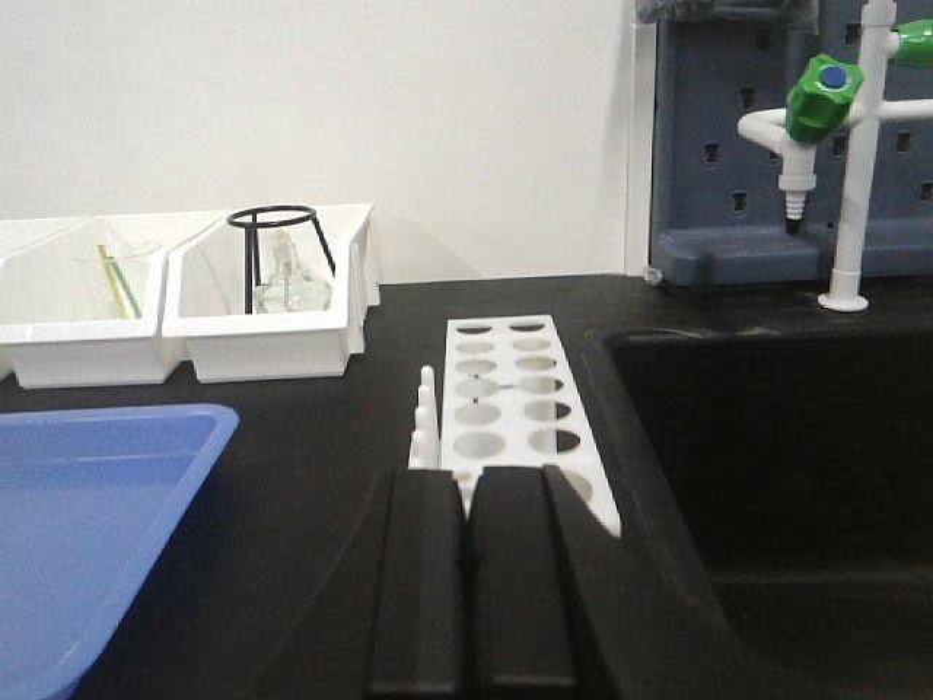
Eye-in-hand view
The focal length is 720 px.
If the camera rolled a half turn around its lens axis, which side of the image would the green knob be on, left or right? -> Left
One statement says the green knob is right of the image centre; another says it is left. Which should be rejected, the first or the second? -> The second
